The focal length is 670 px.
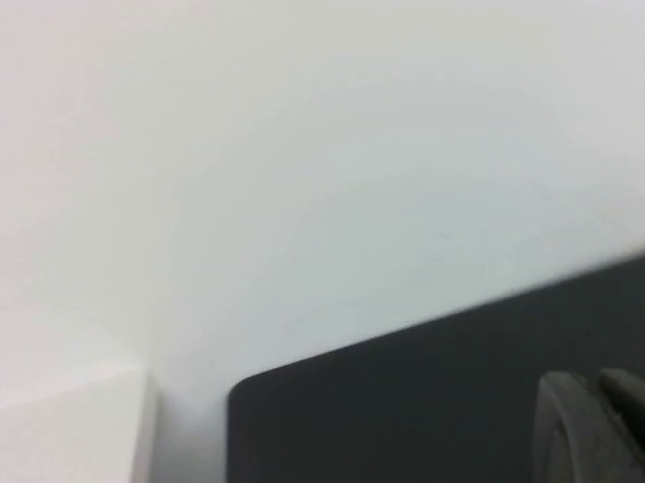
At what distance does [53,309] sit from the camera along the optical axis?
2.220 ft

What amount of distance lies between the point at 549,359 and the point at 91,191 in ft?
1.470

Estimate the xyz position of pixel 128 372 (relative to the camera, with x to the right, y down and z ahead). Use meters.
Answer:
(-0.210, 0.143, 0.730)

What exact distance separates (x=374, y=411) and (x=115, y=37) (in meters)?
0.399

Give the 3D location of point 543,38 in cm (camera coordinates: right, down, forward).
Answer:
(20.3, -18.6, 61.6)

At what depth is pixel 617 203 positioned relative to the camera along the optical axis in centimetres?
70.8

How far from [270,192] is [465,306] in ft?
0.851

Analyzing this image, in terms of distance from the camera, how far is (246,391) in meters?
0.709

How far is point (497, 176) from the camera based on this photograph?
674 millimetres

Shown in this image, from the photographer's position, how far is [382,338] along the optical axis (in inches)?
28.27

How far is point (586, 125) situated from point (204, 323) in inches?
17.25

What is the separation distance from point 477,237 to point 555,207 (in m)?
0.086

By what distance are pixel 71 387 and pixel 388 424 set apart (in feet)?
1.157

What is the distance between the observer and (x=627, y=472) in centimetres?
8.1

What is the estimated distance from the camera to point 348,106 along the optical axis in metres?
0.619

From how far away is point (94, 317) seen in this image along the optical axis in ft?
2.259

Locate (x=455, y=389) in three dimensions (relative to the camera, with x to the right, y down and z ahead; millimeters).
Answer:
(123, 137, 612)

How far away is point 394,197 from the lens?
0.669 metres
